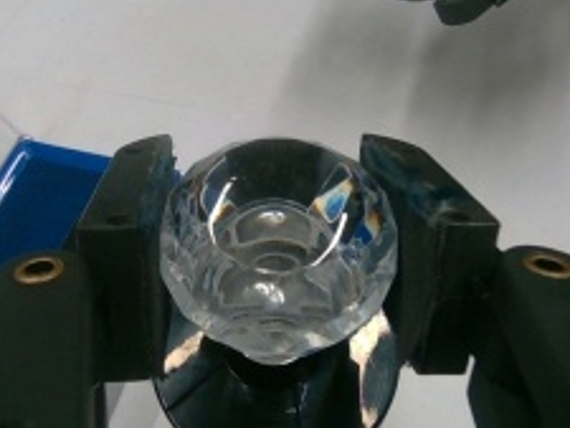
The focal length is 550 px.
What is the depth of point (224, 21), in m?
0.318
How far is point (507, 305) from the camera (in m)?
0.074
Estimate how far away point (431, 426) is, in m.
0.192
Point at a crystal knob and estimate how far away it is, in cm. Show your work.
Pixel: (259, 295)
Edge pixels: (171, 291), (387, 201)
Apparent size = √((387 - 171)² + (291 - 201)²) = 234 px
Actual size ≈ 4.0 cm
Depth = focal length · actual size / apparent size = 550 · 4.0 / 234 = 9.4 cm
